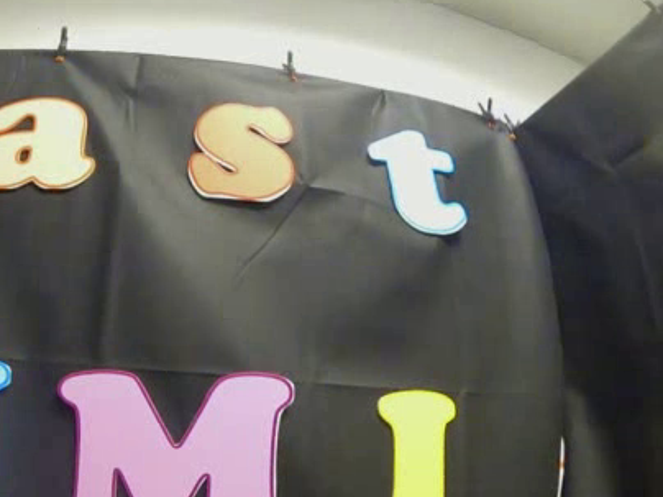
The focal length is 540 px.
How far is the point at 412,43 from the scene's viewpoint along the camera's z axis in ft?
7.500

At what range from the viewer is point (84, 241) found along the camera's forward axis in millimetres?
827

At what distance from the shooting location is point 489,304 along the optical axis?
107.4cm

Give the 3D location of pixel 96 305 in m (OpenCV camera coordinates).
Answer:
(-0.376, 0.100, 0.779)

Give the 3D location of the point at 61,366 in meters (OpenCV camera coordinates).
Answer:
(-0.413, 0.203, 0.716)

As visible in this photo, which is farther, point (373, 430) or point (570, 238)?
point (570, 238)

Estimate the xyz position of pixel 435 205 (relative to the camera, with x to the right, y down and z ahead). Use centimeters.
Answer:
(23.5, -11.1, 116.0)

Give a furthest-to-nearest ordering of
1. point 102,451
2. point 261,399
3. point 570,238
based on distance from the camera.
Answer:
point 570,238 > point 261,399 > point 102,451

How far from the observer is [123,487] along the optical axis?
659 mm

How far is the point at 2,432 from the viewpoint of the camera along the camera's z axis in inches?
24.98

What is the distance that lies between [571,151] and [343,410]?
38.44 inches

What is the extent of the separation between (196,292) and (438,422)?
0.498 meters

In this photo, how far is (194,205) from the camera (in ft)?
3.080

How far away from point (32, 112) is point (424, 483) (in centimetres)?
109.6

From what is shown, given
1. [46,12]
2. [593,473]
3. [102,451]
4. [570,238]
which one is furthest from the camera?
[46,12]

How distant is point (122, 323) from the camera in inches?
30.66

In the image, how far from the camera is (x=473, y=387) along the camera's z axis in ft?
3.137

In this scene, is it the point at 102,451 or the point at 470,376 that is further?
the point at 470,376

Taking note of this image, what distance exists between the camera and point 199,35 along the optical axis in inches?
73.35

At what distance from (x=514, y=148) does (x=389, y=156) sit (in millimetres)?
459

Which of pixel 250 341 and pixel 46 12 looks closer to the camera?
pixel 250 341

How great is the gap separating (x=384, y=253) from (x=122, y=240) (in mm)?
491

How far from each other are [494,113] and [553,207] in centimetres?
45.7
